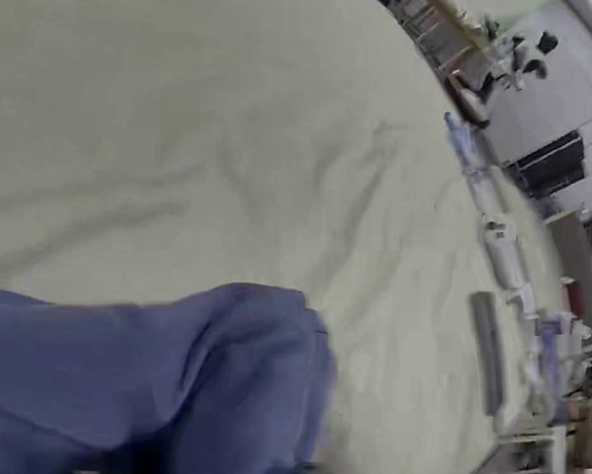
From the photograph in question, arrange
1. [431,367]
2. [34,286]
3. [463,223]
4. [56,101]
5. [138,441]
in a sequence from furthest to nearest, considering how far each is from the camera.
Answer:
[463,223]
[431,367]
[56,101]
[34,286]
[138,441]

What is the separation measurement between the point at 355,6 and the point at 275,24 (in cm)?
48.2

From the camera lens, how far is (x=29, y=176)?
5.26 inches

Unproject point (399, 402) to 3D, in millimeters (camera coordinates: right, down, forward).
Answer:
(91, 129, 269)

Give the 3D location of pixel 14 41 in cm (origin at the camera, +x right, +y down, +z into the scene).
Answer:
(-15.9, -13.2, 15.5)

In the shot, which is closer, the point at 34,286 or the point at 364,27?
the point at 34,286

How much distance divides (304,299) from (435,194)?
32.2 cm

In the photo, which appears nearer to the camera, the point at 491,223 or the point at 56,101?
the point at 56,101

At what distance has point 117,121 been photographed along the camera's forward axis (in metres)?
0.18

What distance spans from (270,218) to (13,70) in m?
0.18

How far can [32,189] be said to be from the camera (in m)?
0.13

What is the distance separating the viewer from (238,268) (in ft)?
0.64

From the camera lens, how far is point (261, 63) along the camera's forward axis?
31.3 centimetres

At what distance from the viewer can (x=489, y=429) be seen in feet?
1.32

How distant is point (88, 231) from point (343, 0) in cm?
78.0

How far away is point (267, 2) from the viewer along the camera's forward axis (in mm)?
406

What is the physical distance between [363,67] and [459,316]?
1.182ft

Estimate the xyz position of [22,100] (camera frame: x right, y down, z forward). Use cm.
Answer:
(-13.8, -8.1, 14.5)

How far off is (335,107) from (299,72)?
5.2 centimetres

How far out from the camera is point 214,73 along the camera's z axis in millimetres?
259

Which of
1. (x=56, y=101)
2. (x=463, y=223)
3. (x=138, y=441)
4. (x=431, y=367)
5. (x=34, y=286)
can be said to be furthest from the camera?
(x=463, y=223)

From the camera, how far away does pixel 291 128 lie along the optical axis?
0.29m

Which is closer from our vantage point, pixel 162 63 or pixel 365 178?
pixel 162 63
